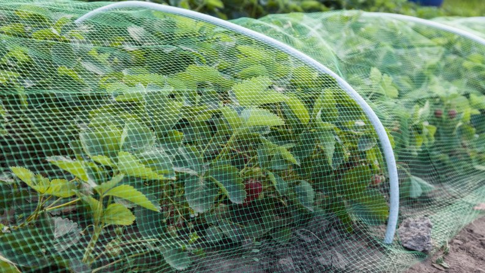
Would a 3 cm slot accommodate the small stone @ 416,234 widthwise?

Nope

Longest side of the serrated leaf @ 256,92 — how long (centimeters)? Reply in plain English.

Estimated 8.3 cm.

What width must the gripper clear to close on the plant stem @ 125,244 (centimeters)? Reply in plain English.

Around 0.3 cm, I'd say.

